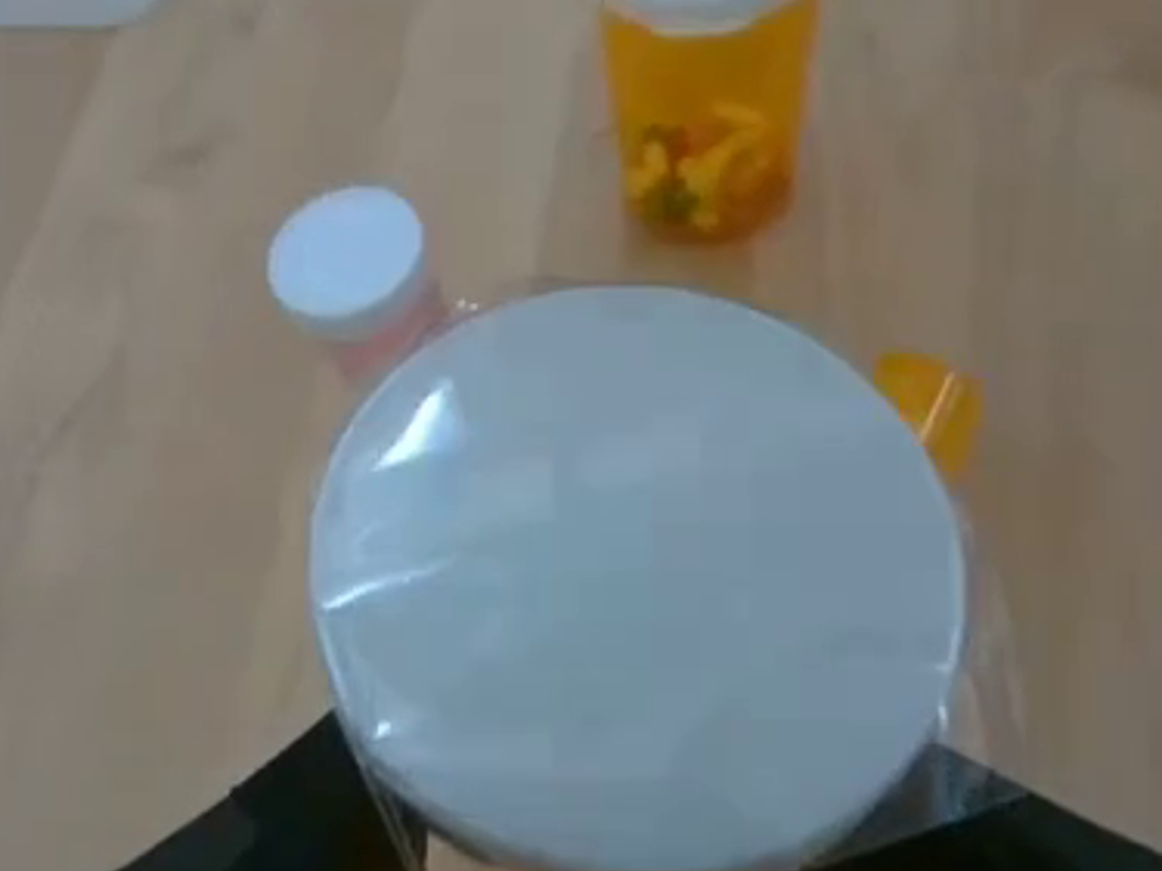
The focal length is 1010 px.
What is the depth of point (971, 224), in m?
0.211
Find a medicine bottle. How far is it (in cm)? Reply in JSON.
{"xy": [642, 581], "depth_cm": 6.5}
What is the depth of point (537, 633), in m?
0.064
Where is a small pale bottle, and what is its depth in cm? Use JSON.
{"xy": [351, 261], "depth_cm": 16.0}
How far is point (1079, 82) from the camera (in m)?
0.221
